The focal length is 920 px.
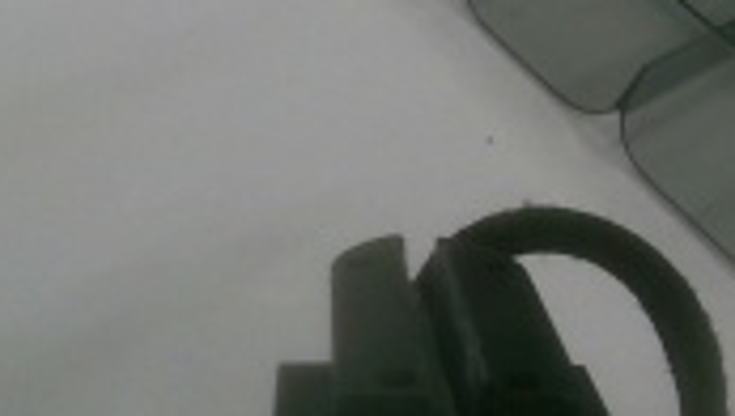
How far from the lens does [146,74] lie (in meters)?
0.213

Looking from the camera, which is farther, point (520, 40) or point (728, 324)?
point (520, 40)

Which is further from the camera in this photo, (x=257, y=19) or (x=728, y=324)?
(x=257, y=19)

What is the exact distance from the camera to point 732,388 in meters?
0.198

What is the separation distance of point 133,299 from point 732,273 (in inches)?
5.43

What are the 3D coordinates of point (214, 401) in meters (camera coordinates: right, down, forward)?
(-0.028, 0.036, 0.167)

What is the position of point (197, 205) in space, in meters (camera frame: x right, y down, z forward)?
(-0.036, 0.000, 0.193)

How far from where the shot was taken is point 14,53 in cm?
20.8

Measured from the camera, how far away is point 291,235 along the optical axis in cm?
19.4

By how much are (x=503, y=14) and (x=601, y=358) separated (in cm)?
9.7

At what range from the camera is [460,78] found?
23.9 cm

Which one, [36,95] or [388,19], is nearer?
[36,95]

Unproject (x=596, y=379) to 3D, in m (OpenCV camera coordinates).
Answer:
(0.047, 0.036, 0.191)

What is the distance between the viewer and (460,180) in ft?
0.711

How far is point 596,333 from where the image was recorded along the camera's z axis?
0.651 ft

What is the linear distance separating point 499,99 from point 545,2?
0.086 feet

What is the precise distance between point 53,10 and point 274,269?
0.287ft

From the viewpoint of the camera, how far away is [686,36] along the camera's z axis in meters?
0.205

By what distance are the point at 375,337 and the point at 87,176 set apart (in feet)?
0.398

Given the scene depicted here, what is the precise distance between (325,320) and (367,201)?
3.4 cm

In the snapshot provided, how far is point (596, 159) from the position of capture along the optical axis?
233 mm
